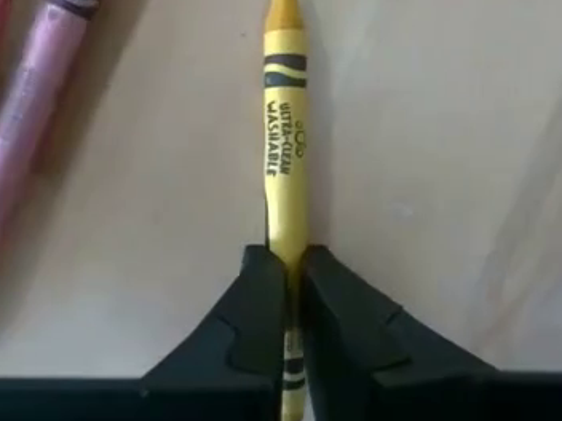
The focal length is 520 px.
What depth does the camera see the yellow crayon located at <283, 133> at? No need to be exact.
The scene depth at the yellow crayon located at <283, 133> is 98 mm.

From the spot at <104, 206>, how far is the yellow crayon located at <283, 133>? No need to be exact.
A straight line from the spot at <104, 206> to the yellow crayon located at <283, 133> would be 38 mm long.

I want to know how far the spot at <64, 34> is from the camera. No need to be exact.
Along the camera's viewing axis, the spot at <64, 34> is 91 mm out.

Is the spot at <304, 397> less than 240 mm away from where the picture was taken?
Yes.

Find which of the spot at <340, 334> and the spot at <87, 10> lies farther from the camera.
Of the pair the spot at <340, 334> and the spot at <87, 10>, the one farther out is the spot at <87, 10>.

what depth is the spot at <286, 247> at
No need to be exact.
Along the camera's viewing axis, the spot at <286, 247> is 100 mm out.

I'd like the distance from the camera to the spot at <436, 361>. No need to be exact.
Along the camera's viewing axis, the spot at <436, 361> is 64 mm out.

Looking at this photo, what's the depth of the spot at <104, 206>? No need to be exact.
By my estimate, the spot at <104, 206> is 101 mm from the camera.

